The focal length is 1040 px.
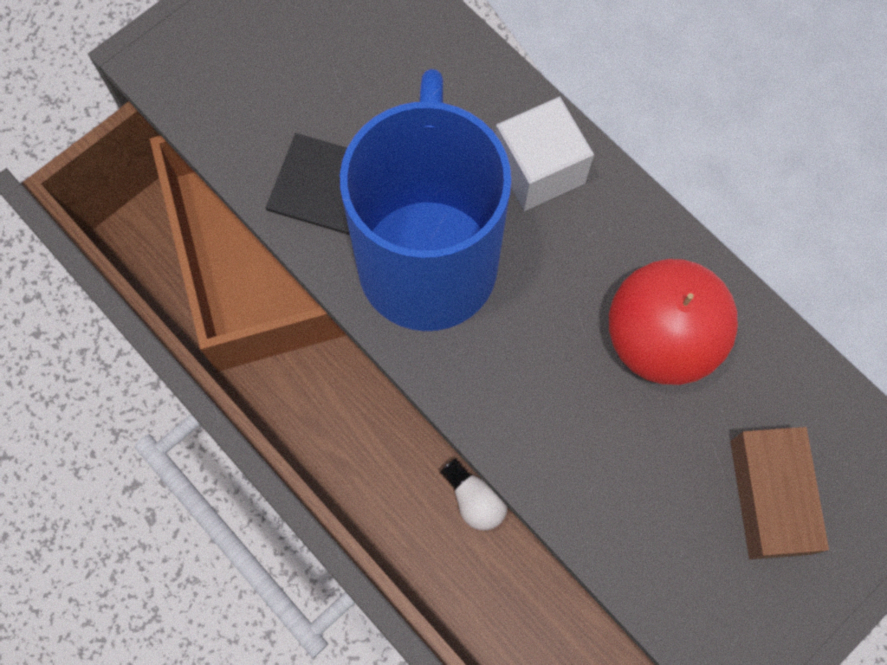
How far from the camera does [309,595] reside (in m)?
0.711

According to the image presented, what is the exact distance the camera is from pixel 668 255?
0.539 meters

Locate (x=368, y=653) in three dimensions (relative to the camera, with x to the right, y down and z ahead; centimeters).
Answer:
(-5.0, 21.6, 70.0)

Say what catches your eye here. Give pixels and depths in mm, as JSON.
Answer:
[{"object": "tile", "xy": [311, 184], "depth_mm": 545}, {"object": "mug", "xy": [426, 203], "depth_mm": 542}]

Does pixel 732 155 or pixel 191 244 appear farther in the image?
pixel 732 155

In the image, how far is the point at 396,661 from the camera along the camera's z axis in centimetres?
69.9

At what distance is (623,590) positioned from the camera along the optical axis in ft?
1.603

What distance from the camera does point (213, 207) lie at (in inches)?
25.91

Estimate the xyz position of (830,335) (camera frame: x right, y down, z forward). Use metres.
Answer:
(0.575, 0.005, 1.551)

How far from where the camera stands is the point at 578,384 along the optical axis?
20.40 inches

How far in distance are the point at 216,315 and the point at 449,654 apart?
0.254 m

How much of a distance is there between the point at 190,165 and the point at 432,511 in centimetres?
23.7

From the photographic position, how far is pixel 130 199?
0.662m

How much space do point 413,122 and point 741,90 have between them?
1341 mm

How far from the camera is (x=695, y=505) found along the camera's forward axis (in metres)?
0.501

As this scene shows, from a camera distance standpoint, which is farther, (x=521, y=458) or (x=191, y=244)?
(x=191, y=244)

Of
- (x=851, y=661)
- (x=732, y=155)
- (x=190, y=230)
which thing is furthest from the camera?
(x=732, y=155)

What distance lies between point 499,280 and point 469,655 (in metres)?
0.213
